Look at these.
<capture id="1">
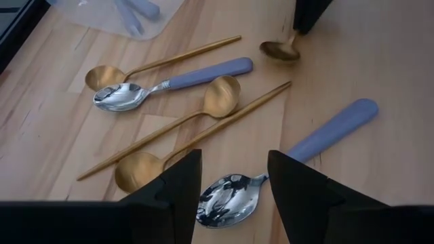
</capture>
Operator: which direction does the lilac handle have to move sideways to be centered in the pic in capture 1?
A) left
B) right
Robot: A)
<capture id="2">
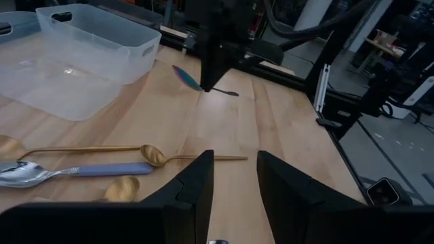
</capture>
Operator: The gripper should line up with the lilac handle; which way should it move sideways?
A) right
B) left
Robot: B)
